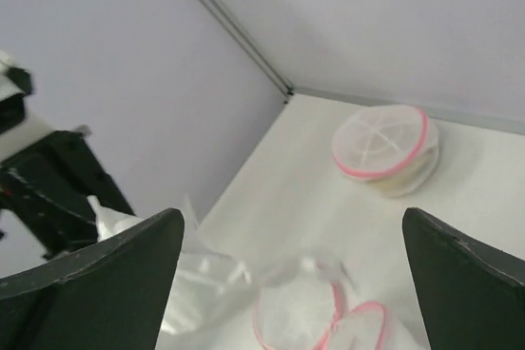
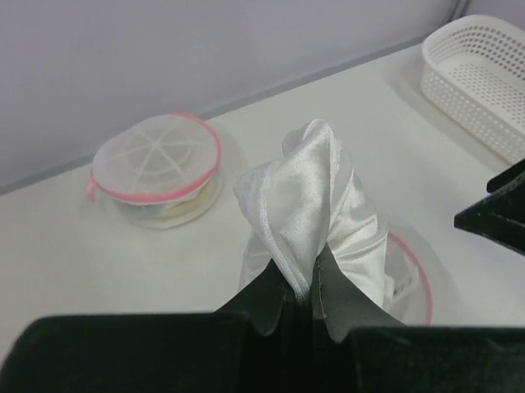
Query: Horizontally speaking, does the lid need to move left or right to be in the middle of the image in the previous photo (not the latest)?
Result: left
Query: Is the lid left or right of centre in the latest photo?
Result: left
